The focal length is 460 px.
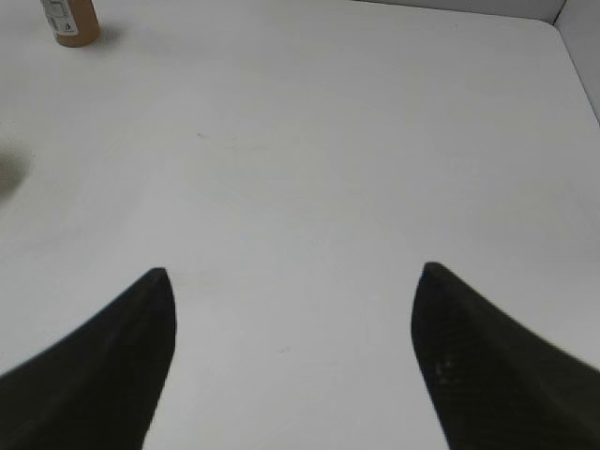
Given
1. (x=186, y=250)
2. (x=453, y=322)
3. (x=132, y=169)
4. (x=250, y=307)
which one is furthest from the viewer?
(x=132, y=169)

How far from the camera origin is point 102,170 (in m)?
0.411

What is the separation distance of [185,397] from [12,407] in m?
0.256

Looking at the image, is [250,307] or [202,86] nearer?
[250,307]

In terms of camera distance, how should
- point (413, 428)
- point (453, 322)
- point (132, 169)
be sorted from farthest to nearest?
point (132, 169) → point (413, 428) → point (453, 322)

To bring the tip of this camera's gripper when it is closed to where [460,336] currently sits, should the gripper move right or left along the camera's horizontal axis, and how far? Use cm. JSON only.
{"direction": "right", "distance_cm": 3.4}

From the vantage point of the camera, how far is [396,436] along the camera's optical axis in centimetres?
28.9

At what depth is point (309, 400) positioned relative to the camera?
300mm

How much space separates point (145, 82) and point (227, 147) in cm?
13.0

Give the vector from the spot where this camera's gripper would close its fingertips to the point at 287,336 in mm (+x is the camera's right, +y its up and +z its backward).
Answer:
(-9, -65, -204)

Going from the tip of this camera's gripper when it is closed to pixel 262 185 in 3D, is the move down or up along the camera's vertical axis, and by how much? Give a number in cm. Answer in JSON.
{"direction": "up", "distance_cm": 4.6}

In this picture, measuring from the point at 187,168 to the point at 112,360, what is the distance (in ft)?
1.142

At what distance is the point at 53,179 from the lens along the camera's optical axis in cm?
40.3

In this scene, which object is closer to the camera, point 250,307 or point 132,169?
point 250,307

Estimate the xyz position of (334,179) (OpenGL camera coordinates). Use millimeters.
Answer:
(29, 26, -414)

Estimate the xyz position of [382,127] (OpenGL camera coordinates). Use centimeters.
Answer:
(8.0, 8.0, -45.7)

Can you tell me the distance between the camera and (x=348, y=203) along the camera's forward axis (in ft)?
1.306

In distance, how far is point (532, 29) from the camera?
1.871 feet

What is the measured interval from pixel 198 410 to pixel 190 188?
18.3 cm

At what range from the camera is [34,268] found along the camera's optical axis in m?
0.349

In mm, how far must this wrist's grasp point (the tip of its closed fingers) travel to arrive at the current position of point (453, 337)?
40

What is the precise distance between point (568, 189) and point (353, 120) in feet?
0.674

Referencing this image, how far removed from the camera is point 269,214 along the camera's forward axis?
0.389 meters

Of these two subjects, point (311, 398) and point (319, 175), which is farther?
point (319, 175)

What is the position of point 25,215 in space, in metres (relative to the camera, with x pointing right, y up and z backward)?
(-0.226, -0.006, -0.379)

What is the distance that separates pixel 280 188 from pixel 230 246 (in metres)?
0.072

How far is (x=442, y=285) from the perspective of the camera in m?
0.107
